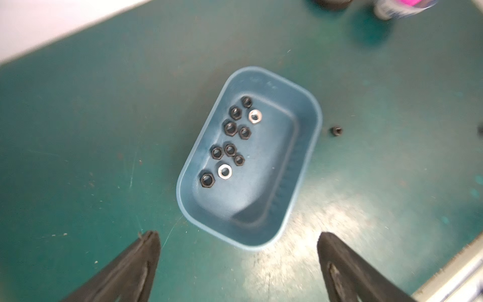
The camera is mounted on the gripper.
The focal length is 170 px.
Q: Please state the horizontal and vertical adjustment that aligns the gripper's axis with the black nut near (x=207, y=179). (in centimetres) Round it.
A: 6cm to the left / 10cm down
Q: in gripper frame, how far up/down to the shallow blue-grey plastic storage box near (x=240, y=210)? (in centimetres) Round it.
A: 14cm down
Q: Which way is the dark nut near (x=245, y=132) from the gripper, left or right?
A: right
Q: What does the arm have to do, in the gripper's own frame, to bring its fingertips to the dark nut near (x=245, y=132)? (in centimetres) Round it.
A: 1cm to the right / 3cm down / 23cm forward
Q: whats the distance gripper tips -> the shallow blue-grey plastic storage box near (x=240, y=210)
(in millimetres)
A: ~205mm
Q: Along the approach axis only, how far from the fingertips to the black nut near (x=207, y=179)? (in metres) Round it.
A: ~0.18m
